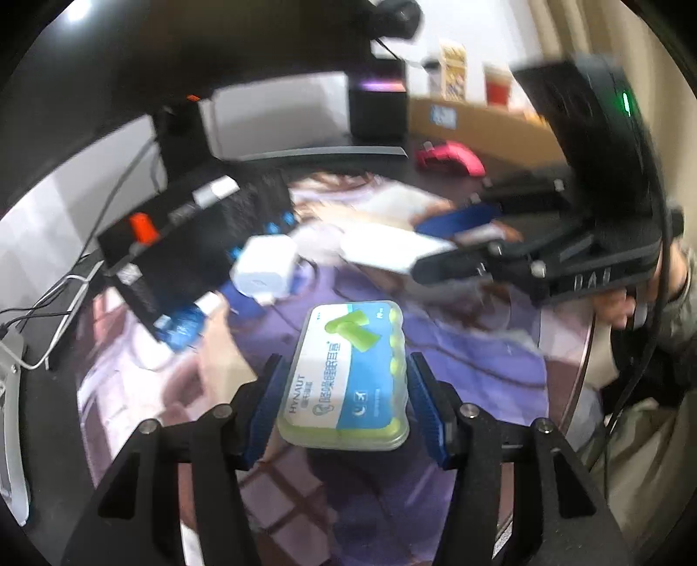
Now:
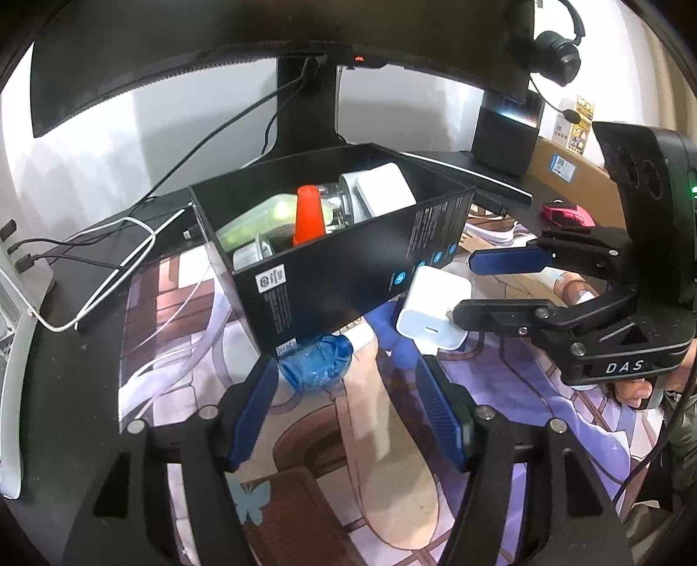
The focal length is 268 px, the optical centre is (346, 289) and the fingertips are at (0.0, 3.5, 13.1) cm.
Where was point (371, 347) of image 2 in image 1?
[221, 309]
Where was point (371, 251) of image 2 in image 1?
[205, 239]
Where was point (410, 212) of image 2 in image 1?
[218, 204]
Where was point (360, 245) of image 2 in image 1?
[196, 238]
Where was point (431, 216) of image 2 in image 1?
[239, 200]
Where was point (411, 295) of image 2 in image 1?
[240, 262]
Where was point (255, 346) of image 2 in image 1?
[145, 328]
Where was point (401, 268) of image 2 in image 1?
[234, 244]
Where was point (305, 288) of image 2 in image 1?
[161, 278]
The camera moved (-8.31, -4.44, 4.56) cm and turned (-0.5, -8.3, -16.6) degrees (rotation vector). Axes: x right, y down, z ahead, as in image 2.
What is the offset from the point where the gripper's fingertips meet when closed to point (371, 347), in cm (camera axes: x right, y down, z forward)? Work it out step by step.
In image 1: (221, 309)
Lens distortion: too large to triangulate
Estimated depth ≈ 16.0 cm
Right of the camera = (x - centre x) × depth / focal length = (371 - 346) × 16.0 / 268 = 1.5 cm
Down from the camera = (y - centre y) × depth / focal length = (347 - 289) × 16.0 / 268 = 3.5 cm
From the fingertips = (right, down, depth) - fingertips = (1.5, 3.5, 16.0) - (0.0, 3.5, 13.1) = (1.5, 0.0, 2.9) cm
Between the fingers? no
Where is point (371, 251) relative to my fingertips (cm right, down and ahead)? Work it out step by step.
In image 1: (205, 239)
Lens distortion: too large to triangulate
Estimated depth ≈ 13.8 cm
Right of the camera = (x - centre x) × depth / focal length = (371 - 346) × 13.8 / 268 = 1.3 cm
Down from the camera = (y - centre y) × depth / focal length = (251 - 289) × 13.8 / 268 = -2.0 cm
From the fingertips = (right, down, depth) - fingertips = (1.3, -2.0, 13.8) - (0.0, 3.5, 13.1) = (1.3, -5.5, 0.7) cm
Between the fingers? no
